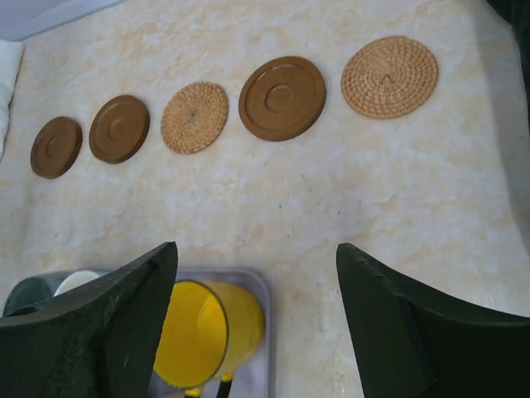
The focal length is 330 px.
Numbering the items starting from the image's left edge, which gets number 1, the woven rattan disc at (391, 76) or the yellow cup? the yellow cup
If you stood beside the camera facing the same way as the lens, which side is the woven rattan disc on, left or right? right
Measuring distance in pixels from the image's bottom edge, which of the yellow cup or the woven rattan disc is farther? the woven rattan disc
